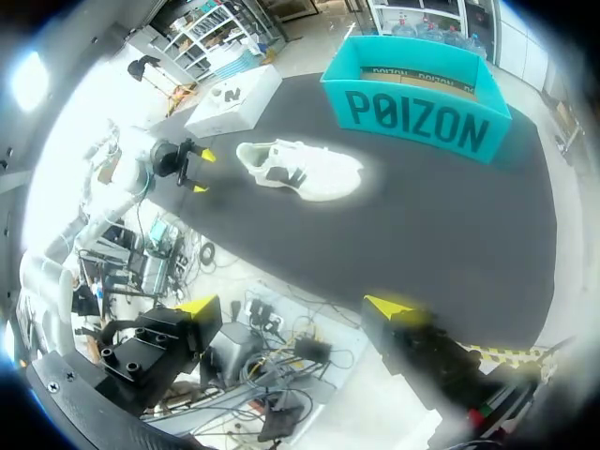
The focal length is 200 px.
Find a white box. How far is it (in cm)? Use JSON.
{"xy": [217, 116], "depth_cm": 58.8}
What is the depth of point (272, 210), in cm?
48.3
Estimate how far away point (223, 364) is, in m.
0.895
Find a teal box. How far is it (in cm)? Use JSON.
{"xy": [446, 121], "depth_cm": 25.6}
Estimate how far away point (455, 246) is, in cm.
28.2
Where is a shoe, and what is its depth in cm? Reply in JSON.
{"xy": [323, 175], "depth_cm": 36.4}
